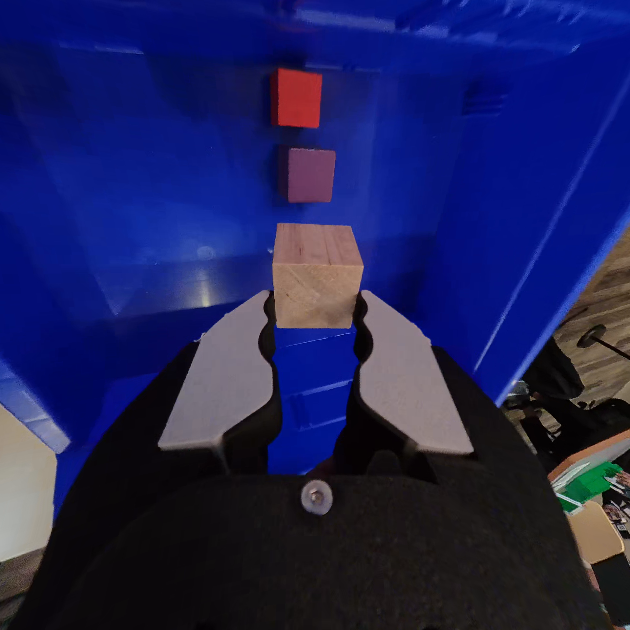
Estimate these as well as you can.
Depth comparison of point (200, 9) and point (621, 100): the farther is point (621, 100).
Looking through the camera, point (171, 318) is about 18.6cm away.
The camera is separated from point (197, 69) by 12.0cm.
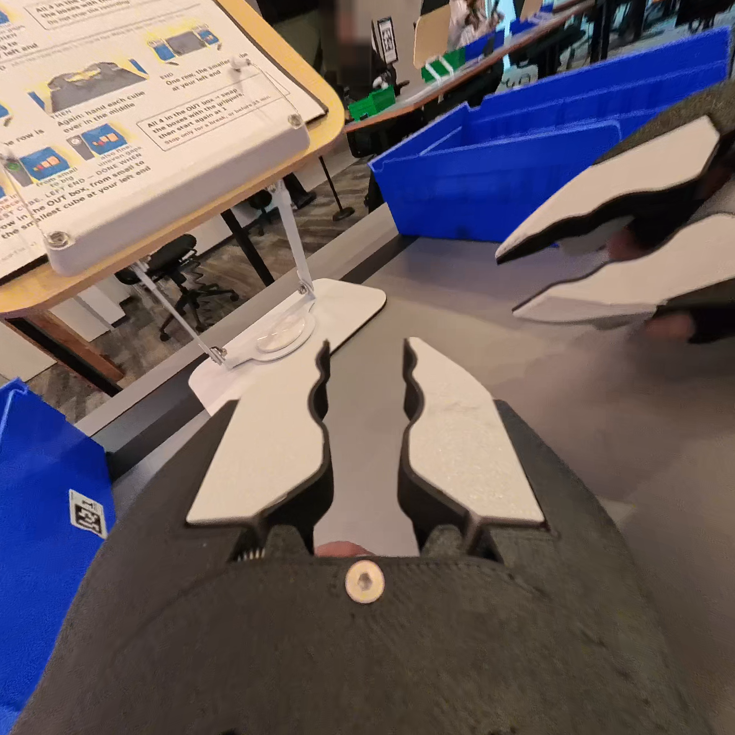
Depth comparison of point (584, 197) and point (610, 680): the farther is point (584, 197).
Looking through the camera, point (148, 33) is about 26.2cm away.
The camera is separated from point (575, 705) by 3.8cm.
